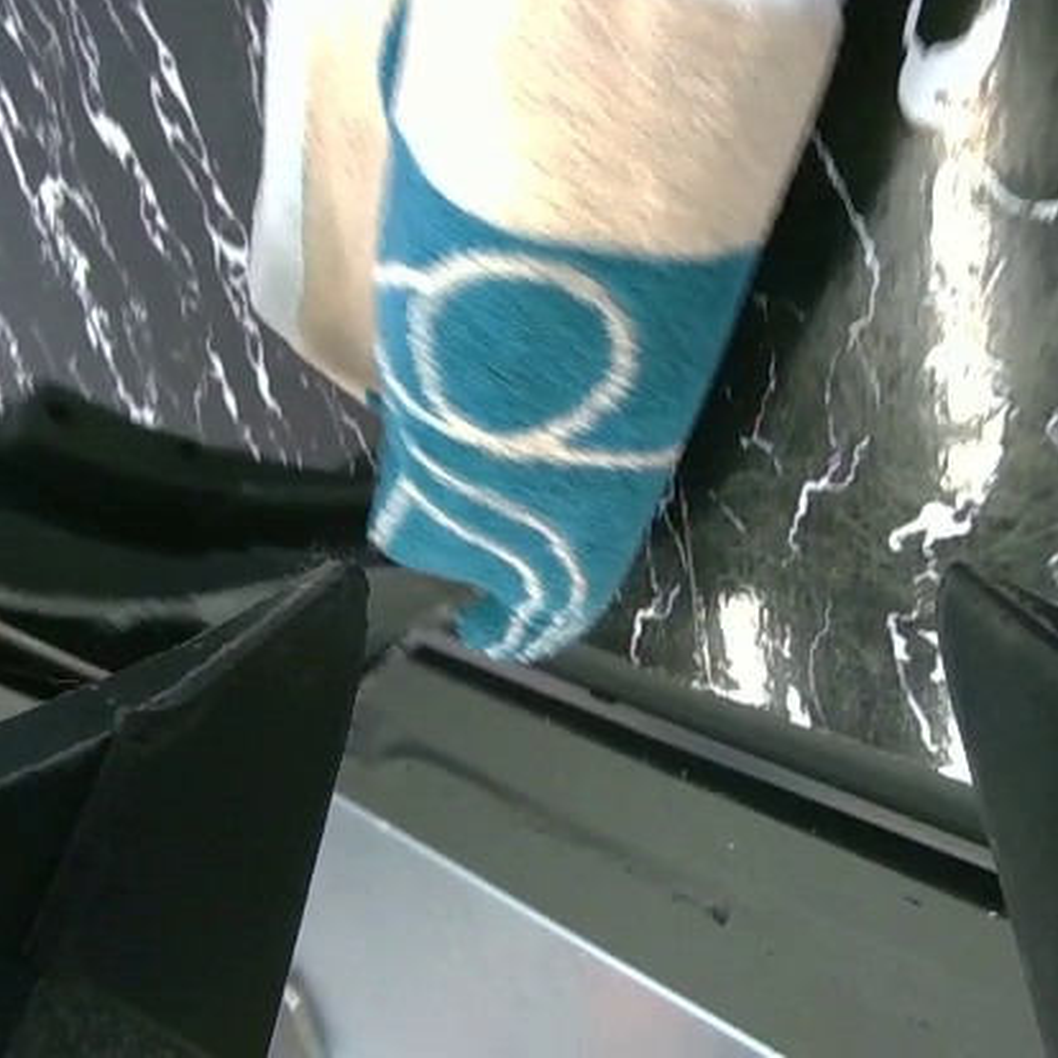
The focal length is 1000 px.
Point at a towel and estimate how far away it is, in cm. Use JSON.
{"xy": [614, 29], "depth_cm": 15.7}
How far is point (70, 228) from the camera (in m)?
0.46
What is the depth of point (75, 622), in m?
0.23
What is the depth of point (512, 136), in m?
0.17
